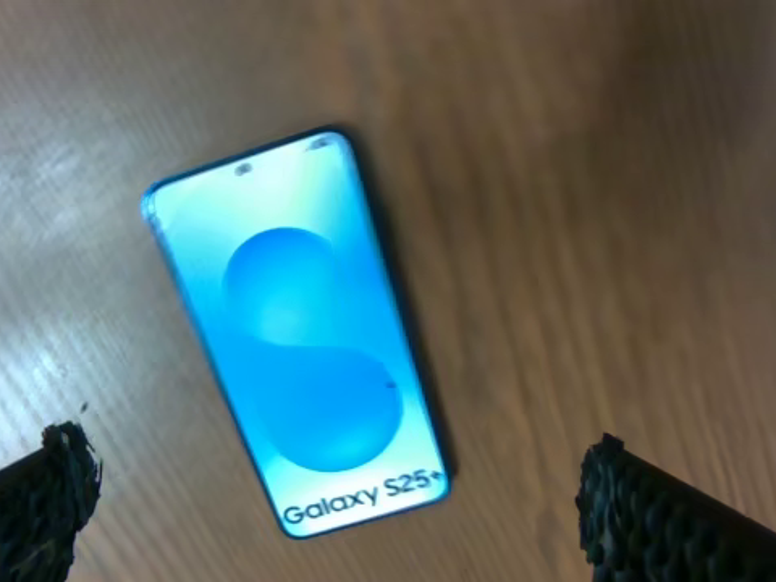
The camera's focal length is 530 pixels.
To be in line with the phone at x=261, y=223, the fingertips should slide 1.0 inches left.
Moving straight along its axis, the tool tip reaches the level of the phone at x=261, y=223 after 4.2 inches.
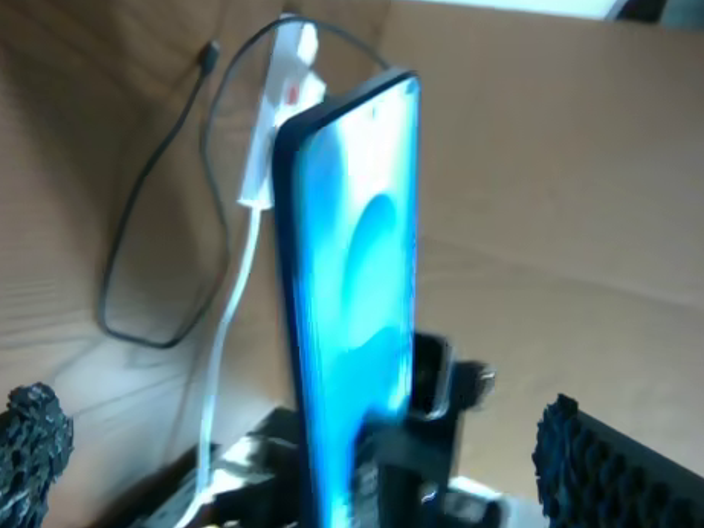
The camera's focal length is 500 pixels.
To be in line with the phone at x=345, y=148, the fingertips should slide 0.4 inches right.
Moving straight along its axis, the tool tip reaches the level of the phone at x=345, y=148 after 1.7 inches.
